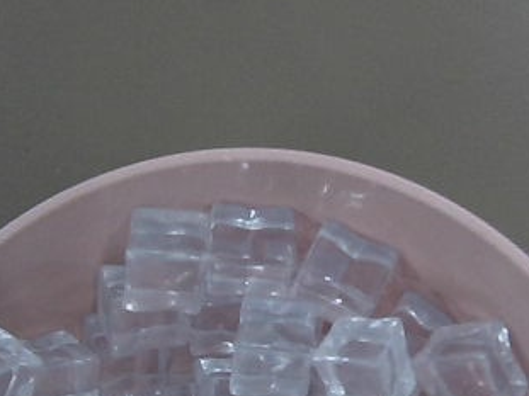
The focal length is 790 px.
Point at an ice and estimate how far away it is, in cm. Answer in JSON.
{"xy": [364, 366], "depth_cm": 22.7}
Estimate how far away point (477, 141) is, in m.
0.296
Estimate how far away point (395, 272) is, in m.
0.240
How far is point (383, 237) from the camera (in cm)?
23.6
